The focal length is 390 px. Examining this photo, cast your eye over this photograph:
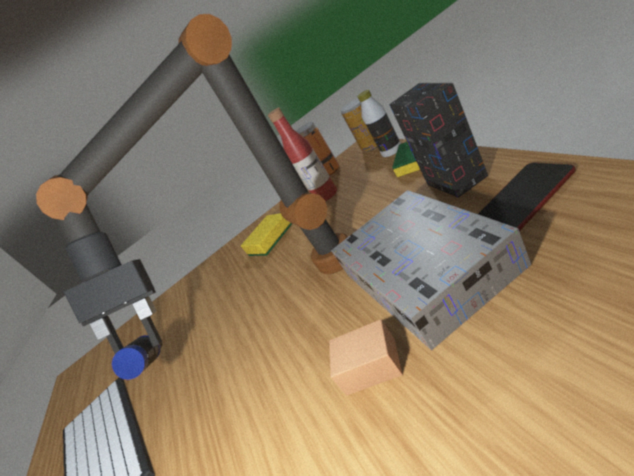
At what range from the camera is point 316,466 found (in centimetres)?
42.5

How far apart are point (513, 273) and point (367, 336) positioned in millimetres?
189

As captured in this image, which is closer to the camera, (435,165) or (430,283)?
(430,283)

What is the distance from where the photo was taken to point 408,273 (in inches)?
19.28

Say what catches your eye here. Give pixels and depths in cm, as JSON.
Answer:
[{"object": "bottle", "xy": [135, 358], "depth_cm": 54.0}, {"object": "box", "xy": [364, 358], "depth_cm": 45.1}]

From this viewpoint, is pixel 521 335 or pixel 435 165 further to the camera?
pixel 435 165

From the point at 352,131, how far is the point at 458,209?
53.5cm

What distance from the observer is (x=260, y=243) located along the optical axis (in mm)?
865

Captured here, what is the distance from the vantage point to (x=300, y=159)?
0.88m

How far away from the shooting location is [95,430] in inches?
26.57

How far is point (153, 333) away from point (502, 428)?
46.7 centimetres

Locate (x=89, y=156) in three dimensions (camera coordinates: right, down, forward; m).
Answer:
(-0.313, -0.112, 0.543)

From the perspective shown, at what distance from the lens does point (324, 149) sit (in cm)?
100.6

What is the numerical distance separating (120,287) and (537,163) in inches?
25.62

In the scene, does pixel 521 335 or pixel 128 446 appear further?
pixel 128 446

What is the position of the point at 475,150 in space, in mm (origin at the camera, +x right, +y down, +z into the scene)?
(255, -142, 638)

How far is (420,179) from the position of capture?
77.6 cm

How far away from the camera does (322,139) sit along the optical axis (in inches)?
39.43
